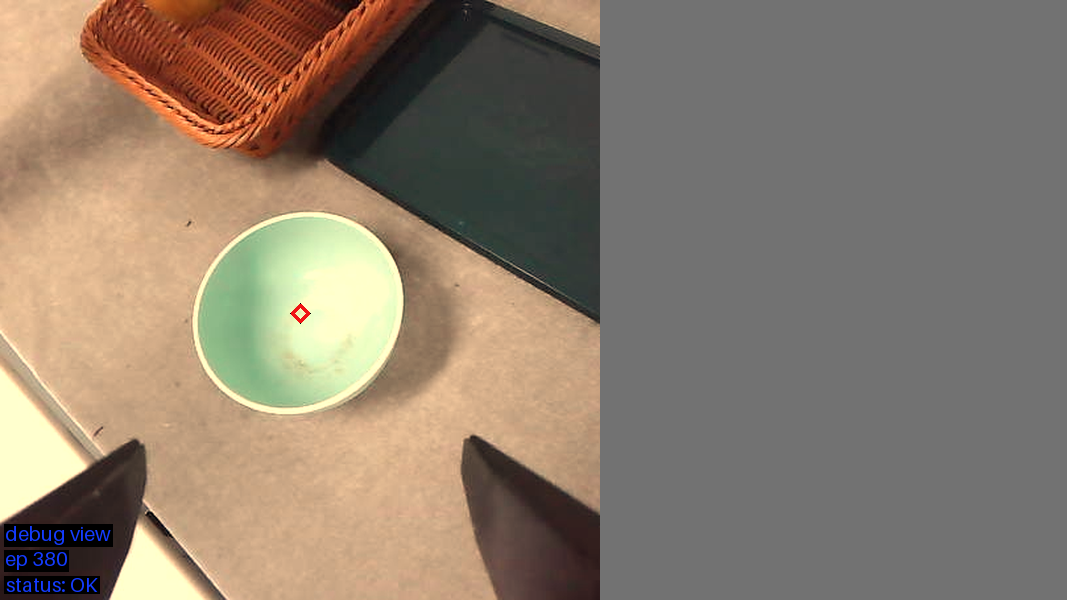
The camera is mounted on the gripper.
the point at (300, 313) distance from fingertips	26.2cm
